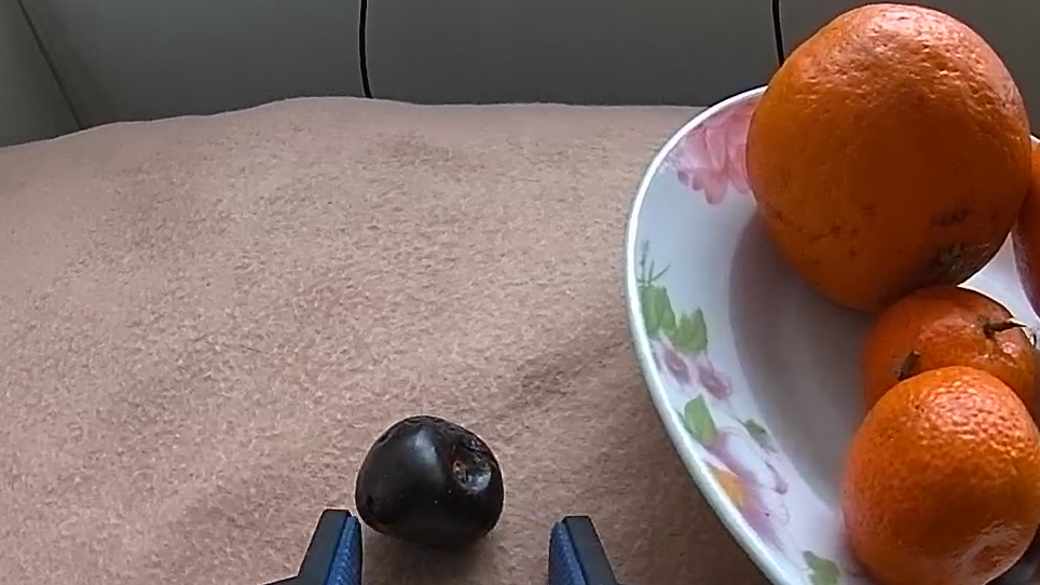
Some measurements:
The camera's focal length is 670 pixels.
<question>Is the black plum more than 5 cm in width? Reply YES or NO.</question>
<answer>NO</answer>
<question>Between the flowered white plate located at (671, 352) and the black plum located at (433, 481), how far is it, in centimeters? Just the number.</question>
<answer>4.8</answer>
